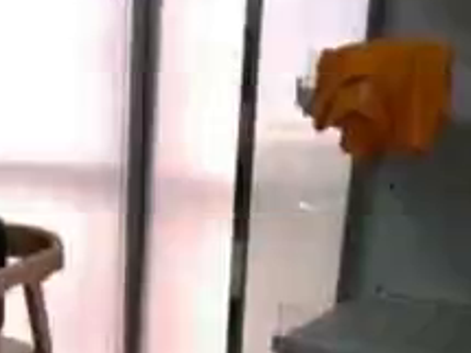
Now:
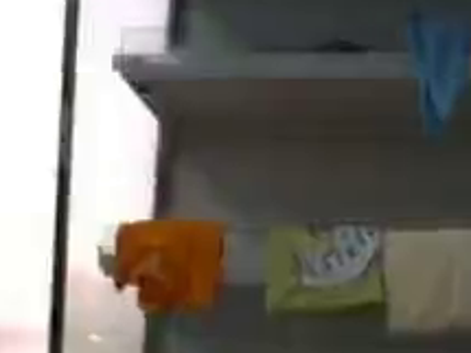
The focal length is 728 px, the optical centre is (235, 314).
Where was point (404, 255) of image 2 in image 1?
out of view
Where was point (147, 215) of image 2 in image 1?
[357, 40]
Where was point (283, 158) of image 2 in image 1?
out of view
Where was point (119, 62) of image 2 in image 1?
out of view
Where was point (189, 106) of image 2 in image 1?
out of view
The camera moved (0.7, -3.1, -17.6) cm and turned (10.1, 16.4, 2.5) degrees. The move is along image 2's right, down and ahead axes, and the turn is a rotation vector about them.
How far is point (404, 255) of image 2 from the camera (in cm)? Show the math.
Same point in image 1: out of view, so can't triangulate
Estimated depth ≈ 112.6 cm
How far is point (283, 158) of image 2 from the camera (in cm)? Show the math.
Same point in image 1: out of view, so can't triangulate
Estimated depth ≈ 155.6 cm
